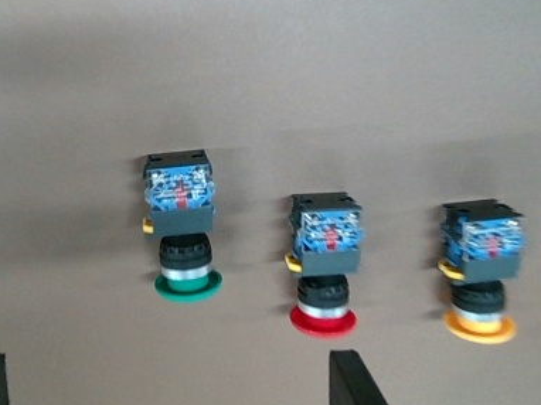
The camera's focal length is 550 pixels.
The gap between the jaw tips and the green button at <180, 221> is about 12.2 centimetres.
